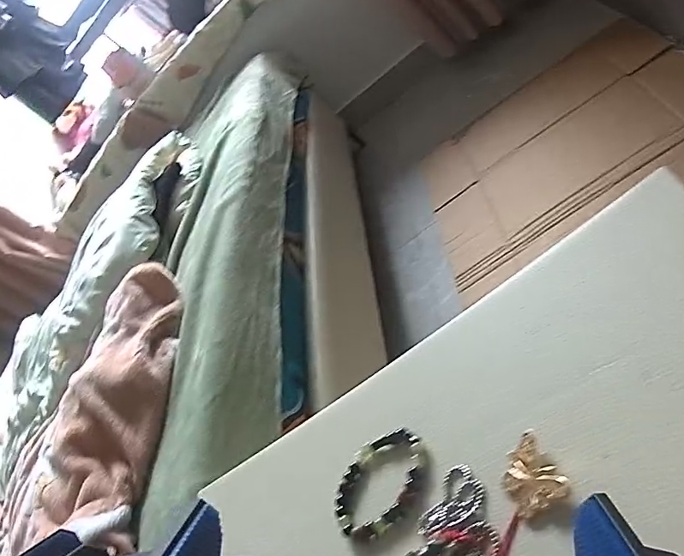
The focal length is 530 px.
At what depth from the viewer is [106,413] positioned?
57.2 cm

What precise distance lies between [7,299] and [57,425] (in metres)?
1.820

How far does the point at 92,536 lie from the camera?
455mm

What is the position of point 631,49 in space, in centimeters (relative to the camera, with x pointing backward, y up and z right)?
(-100.2, 55.5, 63.8)

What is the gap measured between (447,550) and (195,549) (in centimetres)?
15.5

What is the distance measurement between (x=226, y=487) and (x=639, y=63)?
44.68 inches

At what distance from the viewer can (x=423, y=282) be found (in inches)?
43.36

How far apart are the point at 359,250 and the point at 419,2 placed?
0.825 m

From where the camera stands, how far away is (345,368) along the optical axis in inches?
30.05

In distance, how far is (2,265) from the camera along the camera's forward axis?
190.1 cm

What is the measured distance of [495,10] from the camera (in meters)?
1.380

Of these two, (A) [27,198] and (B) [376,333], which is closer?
(B) [376,333]

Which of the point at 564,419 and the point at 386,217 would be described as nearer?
the point at 564,419

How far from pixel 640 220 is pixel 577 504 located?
15.0 cm

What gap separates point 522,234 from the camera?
3.154 feet

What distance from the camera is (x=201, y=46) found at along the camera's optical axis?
1569mm

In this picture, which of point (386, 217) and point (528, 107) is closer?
point (528, 107)

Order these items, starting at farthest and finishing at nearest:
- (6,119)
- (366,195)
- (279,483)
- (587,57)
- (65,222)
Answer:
1. (6,119)
2. (65,222)
3. (366,195)
4. (587,57)
5. (279,483)

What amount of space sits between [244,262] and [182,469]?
1.115ft

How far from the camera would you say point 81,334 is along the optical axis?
0.931m

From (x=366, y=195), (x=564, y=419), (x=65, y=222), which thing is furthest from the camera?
(x=65, y=222)

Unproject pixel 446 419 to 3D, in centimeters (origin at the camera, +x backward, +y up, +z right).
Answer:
(-28.0, -7.7, 5.7)

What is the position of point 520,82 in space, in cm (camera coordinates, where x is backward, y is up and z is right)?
(-124.9, 52.0, 44.5)
